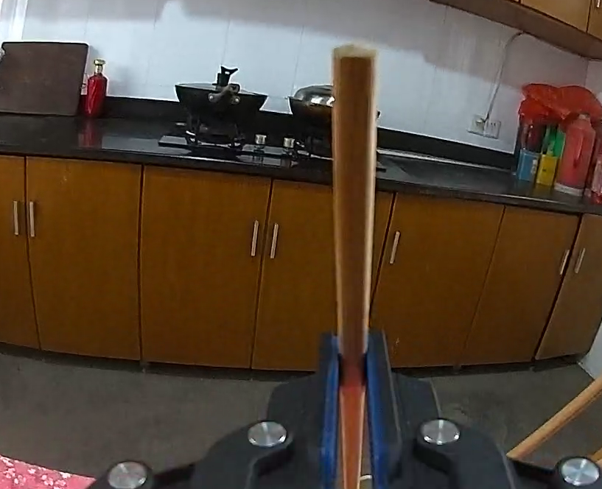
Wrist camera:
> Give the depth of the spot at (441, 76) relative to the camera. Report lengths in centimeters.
About 179.2 cm.
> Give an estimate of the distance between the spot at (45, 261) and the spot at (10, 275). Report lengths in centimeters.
Looks like 15.5 cm.
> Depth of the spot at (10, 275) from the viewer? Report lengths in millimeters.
1253 mm or so.
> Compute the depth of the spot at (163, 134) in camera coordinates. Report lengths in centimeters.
Depth: 142.7 cm.
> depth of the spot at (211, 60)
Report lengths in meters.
Its depth is about 1.647 m.
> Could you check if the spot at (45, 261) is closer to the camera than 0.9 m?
no
